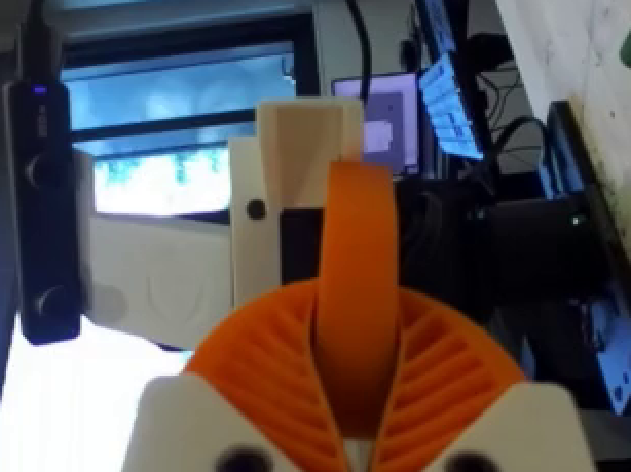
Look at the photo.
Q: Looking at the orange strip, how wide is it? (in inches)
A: Approx. 0.6 inches
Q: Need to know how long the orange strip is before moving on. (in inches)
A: Approx. 2.4 inches
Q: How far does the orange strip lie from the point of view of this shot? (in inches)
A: Approx. 5.9 inches
